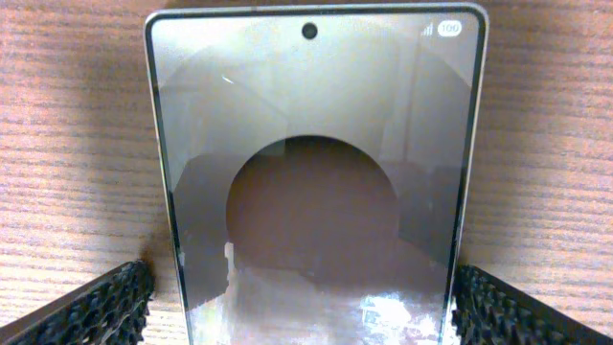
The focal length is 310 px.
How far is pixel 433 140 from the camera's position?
2.98 inches

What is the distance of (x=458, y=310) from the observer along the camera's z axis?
0.094m

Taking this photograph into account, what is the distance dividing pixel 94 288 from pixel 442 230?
8.9cm

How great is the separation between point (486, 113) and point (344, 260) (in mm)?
55

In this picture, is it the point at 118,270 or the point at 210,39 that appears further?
the point at 118,270

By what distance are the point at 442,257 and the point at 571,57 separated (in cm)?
6.0

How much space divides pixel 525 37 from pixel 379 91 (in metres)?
0.041

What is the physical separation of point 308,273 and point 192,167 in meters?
0.043

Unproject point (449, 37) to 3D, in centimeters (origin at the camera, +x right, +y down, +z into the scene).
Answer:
(3.1, -3.0, 6.9)

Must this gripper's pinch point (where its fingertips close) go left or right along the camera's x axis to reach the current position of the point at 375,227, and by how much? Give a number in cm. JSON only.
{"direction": "right", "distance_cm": 1.9}

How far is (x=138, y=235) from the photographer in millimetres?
95

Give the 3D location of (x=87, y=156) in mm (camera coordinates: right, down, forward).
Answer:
(-63, -5, 88)

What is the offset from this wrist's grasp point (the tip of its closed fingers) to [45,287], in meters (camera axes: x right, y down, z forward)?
(-0.085, 0.003, 0.005)

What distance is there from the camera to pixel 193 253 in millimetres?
87

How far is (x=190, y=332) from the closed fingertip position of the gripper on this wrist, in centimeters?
3.9

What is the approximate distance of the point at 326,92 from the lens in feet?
0.239

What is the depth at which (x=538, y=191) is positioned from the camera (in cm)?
8.7

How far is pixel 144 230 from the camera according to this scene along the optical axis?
0.309 ft

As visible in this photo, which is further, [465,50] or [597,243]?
[597,243]

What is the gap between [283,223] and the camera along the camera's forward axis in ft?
0.275

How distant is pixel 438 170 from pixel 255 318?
6.7 centimetres

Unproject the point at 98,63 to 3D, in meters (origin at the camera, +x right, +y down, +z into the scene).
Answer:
(-0.056, -0.029, 0.081)

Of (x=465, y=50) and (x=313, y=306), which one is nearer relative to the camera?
(x=465, y=50)

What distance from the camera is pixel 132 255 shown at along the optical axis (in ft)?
0.316
